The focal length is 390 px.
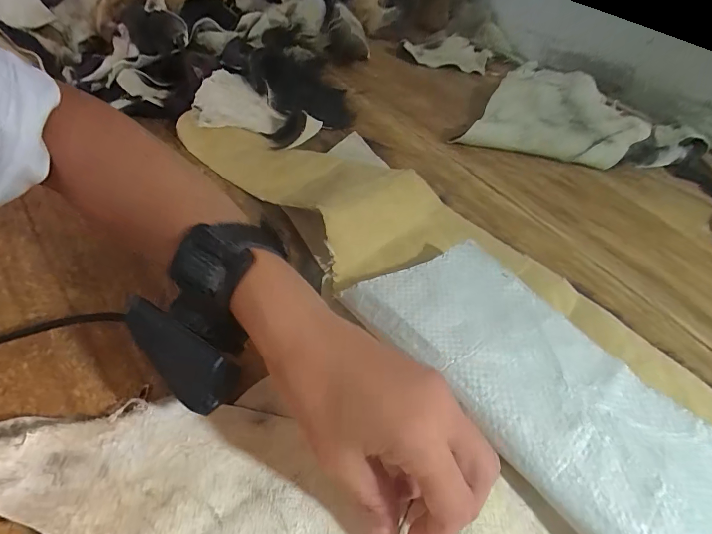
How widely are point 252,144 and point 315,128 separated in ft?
0.220

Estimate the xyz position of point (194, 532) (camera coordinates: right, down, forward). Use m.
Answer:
(-0.081, 0.134, 0.194)

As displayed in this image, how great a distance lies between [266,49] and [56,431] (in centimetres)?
37.6

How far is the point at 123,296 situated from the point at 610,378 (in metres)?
0.334

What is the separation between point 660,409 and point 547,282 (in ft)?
0.347

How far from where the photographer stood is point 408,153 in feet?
1.379

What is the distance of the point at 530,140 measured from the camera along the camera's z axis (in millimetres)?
429

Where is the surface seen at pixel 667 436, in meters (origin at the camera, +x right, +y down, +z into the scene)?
(0.183, 0.100, 0.227)

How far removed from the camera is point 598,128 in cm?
42.9

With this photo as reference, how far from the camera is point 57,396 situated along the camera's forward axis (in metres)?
0.236

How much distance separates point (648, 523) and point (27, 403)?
342 mm

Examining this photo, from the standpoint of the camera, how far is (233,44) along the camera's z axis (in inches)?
16.57

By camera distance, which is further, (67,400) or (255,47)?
(255,47)

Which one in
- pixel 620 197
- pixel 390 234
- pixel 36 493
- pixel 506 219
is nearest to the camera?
pixel 36 493

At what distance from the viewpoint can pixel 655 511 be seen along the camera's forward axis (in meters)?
0.185

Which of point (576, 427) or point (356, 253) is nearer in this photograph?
point (576, 427)

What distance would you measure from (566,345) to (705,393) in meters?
0.096

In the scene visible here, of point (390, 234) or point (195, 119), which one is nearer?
point (390, 234)

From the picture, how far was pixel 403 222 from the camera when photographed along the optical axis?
32.7 cm

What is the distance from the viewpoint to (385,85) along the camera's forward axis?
50.1 cm

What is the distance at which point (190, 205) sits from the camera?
0.724ft

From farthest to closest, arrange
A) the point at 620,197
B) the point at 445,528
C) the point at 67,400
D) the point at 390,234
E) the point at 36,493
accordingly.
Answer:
the point at 620,197
the point at 390,234
the point at 67,400
the point at 36,493
the point at 445,528

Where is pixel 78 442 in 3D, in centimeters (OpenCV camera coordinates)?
(-15.5, 9.8, 21.6)
